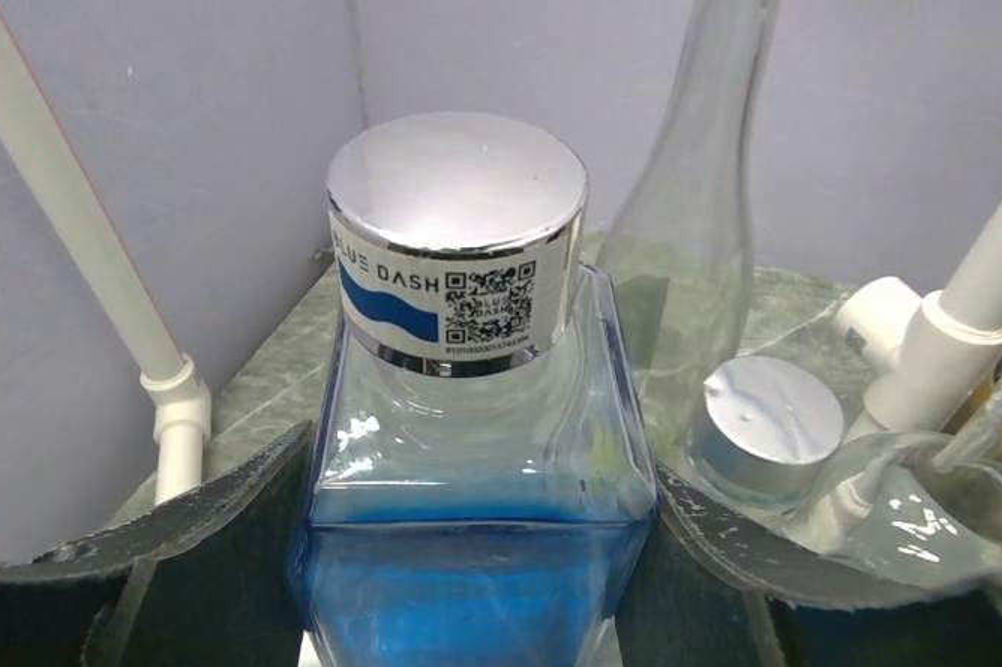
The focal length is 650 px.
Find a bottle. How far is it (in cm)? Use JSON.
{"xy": [483, 487], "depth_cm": 10.1}
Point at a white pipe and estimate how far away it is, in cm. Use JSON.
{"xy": [63, 179], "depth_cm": 30.3}
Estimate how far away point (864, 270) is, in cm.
53.0
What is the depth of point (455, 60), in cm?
53.9
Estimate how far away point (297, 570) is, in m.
0.11
